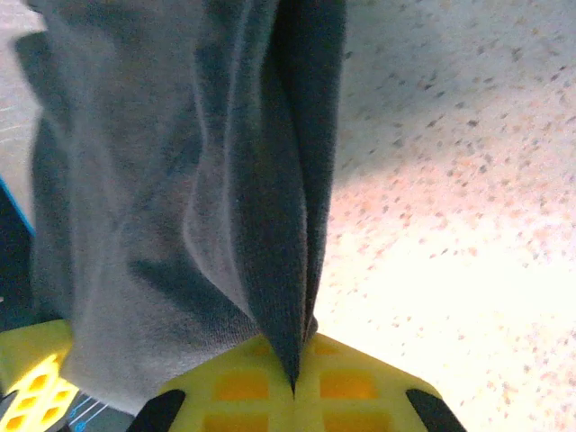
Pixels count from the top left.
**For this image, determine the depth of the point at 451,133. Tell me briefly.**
The point at 451,133 sits about 12.4 cm away.

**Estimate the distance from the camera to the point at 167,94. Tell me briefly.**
That's 17.4 cm.

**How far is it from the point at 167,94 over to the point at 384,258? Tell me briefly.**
That's roughly 13.3 cm.

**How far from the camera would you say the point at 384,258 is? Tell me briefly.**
Roughly 16.5 cm.

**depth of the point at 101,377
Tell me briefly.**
The camera is 17.9 cm from the point at 101,377.

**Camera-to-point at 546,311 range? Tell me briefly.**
Approximately 13.0 cm.

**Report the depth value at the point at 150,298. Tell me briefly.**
It's roughly 15.8 cm from the lens.

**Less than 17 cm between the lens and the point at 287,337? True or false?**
True.

